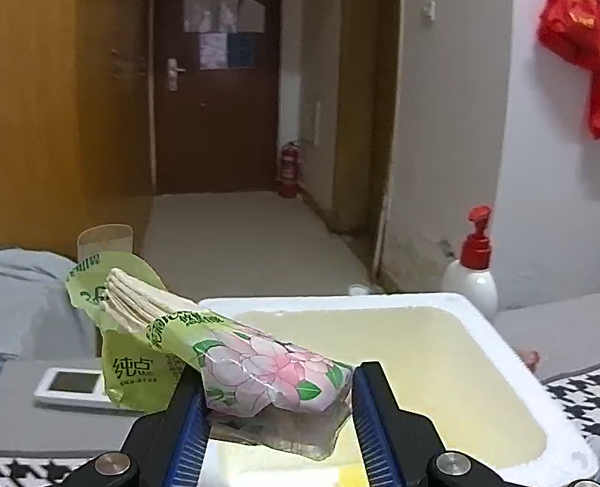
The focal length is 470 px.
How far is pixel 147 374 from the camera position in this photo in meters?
0.12

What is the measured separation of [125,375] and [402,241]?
208.0cm

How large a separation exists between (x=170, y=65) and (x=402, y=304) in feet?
11.87

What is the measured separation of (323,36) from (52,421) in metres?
3.10

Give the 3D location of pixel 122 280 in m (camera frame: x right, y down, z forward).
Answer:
(-0.050, 0.010, 0.125)

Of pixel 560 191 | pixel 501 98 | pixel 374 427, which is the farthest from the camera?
pixel 560 191

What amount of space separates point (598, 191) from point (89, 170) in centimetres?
179.7

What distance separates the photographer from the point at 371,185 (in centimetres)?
283.2

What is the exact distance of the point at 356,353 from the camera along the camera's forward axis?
0.29 meters

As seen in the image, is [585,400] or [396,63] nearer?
[585,400]

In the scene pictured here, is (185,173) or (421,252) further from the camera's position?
(185,173)

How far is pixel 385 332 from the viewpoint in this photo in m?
0.29

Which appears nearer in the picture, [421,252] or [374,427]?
[374,427]

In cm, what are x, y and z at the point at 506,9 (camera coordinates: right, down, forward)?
(65.7, -73.9, 123.6)

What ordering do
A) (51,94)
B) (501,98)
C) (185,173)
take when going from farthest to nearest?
(185,173)
(501,98)
(51,94)

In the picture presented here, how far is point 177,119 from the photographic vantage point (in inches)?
141.48

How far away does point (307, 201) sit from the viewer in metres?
3.69

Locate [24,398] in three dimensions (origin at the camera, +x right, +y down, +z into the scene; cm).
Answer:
(-27.8, 15.7, 39.4)

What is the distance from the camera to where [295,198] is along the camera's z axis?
381.7 centimetres

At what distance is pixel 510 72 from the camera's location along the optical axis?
127.7cm

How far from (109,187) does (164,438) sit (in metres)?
1.76

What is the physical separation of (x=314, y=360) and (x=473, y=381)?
0.544 feet

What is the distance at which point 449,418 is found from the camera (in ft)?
0.86
